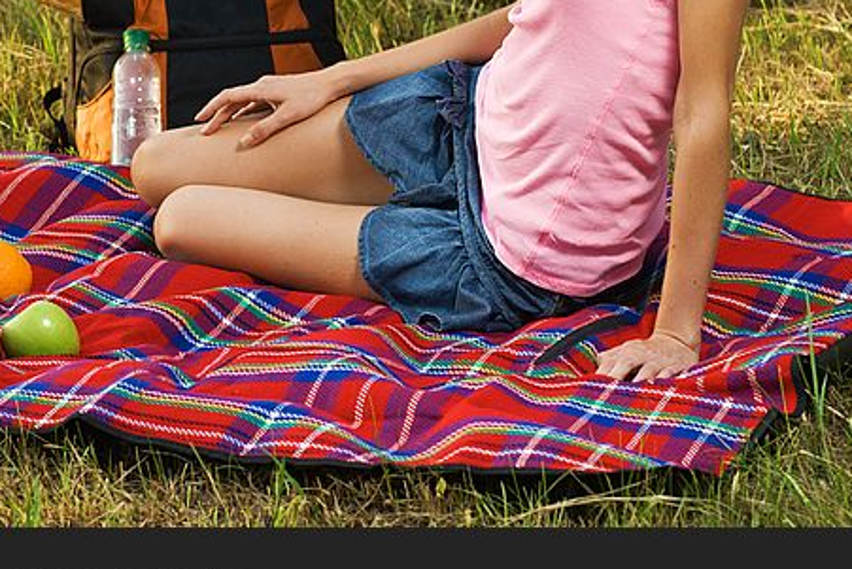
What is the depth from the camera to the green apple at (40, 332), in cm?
324.8
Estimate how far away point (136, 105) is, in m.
4.23
